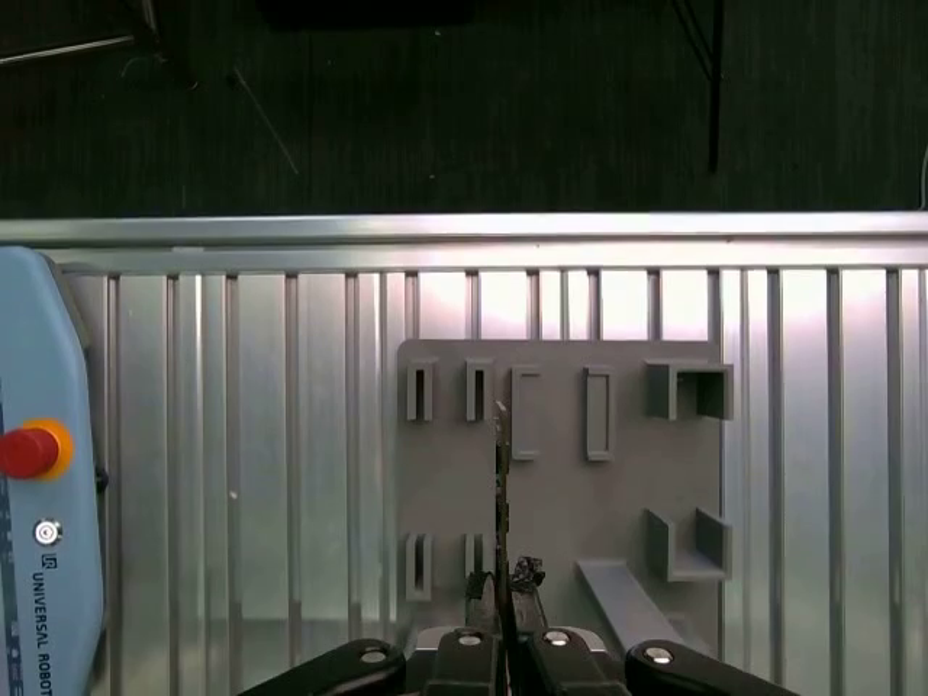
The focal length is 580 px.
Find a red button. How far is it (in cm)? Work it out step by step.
Location: (26, 448)
Edges: (29, 428), (29, 477)
Span in the image = 477 - 428 = 49 px
Actual span: about 2.8 cm
Depth = focal length * actual span / span in the image = 580 * 2.8 / 49 = 33.1 cm
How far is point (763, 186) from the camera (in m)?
1.178
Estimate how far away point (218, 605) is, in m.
0.374
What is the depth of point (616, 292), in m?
0.373
